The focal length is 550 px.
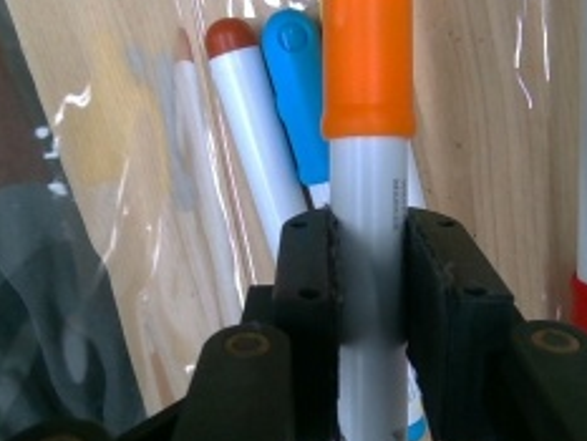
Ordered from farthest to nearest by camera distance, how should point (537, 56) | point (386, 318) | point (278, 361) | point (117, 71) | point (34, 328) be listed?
point (34, 328)
point (117, 71)
point (537, 56)
point (386, 318)
point (278, 361)

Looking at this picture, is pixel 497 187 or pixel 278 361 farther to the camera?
pixel 497 187

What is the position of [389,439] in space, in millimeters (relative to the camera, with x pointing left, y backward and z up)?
(-18, -102, -41)

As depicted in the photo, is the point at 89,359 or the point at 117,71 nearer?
the point at 117,71

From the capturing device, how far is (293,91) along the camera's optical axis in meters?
0.15

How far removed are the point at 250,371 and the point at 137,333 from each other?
0.481 feet

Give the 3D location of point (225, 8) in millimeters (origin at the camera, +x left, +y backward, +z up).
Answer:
(20, -161, 62)

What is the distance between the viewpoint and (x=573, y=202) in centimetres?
15.0

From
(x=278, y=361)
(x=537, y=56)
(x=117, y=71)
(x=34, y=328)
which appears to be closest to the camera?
(x=278, y=361)

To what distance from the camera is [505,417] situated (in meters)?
0.07

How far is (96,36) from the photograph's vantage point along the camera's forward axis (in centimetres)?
17.5

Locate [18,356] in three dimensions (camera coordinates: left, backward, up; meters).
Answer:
(0.108, -0.221, -0.054)

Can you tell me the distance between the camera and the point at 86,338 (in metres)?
0.23

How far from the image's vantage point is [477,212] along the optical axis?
0.16 m

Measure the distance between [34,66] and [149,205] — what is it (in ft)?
0.19

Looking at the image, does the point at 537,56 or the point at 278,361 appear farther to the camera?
the point at 537,56

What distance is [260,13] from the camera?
158 mm

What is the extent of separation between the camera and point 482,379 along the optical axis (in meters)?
0.08

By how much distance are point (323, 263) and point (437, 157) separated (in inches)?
3.23

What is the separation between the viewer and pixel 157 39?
169 mm

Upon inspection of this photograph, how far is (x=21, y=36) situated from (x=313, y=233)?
5.43 inches

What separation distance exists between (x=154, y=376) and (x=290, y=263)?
0.456 ft

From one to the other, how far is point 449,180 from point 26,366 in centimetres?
17.9
